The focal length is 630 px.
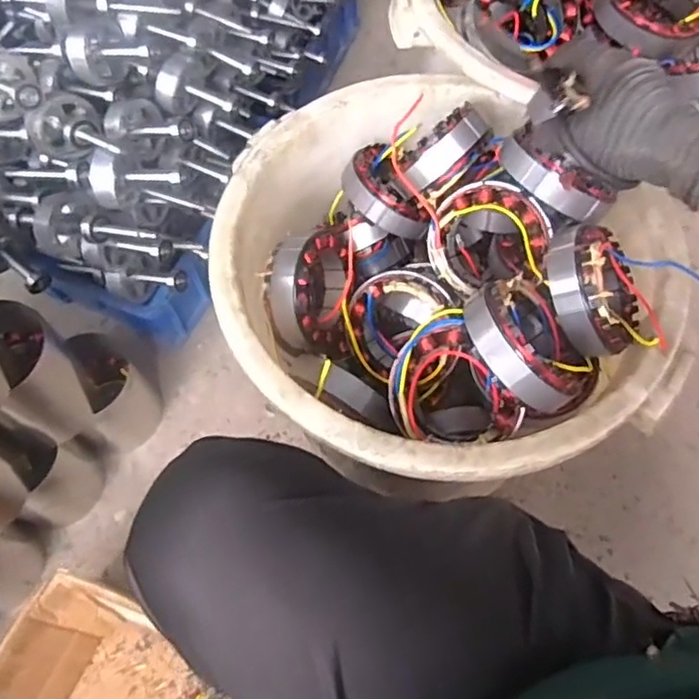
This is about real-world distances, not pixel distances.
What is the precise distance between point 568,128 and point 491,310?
0.154 metres

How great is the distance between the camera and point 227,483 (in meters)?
0.437

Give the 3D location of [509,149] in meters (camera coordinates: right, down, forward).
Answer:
(0.148, -0.186, 0.553)

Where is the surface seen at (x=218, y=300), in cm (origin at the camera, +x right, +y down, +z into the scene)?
(-10.7, -4.3, 52.5)

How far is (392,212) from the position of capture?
627mm

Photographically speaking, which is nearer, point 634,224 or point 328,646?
point 328,646

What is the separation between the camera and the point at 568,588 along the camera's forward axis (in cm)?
49.4

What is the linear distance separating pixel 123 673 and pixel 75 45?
757mm

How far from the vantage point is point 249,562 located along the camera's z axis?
430 millimetres

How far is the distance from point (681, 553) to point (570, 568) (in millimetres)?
481

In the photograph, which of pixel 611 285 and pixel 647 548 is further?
pixel 647 548

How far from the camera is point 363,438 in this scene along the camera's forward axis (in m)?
0.480

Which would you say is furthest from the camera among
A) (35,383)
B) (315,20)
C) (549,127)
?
(315,20)

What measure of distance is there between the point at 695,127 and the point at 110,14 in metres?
0.683

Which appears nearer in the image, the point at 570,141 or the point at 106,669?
the point at 570,141

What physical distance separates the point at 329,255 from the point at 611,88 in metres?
0.320

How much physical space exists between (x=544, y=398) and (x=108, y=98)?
0.646 m

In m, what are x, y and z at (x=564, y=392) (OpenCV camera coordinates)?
(0.170, 0.032, 0.494)

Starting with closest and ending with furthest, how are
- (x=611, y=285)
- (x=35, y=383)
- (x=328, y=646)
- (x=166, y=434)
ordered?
(x=328, y=646) → (x=611, y=285) → (x=35, y=383) → (x=166, y=434)

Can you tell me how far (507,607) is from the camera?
1.522 ft

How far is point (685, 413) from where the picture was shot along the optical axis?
0.957m

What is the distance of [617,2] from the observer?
0.584 metres

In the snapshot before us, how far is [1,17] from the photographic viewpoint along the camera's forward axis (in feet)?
3.129
